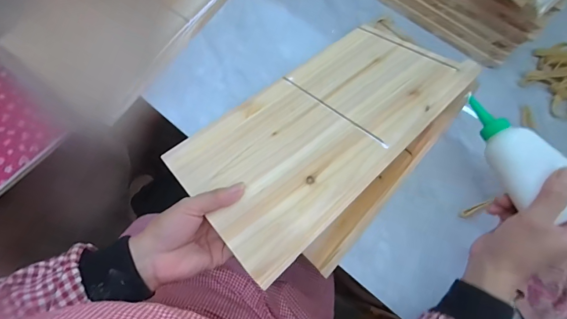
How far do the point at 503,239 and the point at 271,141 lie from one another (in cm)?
26.7

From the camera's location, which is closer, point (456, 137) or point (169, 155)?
point (169, 155)

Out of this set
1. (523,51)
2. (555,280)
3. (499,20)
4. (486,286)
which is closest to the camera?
(486,286)

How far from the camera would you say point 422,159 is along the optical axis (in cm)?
47.9

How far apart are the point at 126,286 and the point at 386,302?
29.3 cm

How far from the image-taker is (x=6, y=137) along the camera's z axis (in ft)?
2.45

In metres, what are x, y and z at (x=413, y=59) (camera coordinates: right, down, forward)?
(0.173, -0.133, 0.438)

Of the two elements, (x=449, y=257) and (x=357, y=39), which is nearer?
(x=449, y=257)

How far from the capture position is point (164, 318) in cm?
25.2

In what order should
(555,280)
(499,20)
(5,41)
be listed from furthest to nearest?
(5,41) → (499,20) → (555,280)

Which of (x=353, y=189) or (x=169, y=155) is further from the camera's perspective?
(x=169, y=155)

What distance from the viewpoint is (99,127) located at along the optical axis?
1032 millimetres

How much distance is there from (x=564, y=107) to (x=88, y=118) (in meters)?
1.14

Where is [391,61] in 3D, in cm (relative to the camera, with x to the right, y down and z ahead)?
(14.6, -13.3, 44.5)

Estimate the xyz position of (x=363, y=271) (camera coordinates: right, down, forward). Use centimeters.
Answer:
(10.0, 14.0, 41.2)

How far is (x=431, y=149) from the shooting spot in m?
0.48

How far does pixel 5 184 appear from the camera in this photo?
0.72 m

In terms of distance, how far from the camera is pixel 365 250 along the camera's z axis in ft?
1.38

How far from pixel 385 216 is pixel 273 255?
185 millimetres

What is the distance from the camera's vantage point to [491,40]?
499mm

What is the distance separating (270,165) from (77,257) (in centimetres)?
21.5

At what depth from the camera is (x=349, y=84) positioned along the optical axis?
43.9 cm

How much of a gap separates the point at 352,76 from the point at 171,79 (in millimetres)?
266
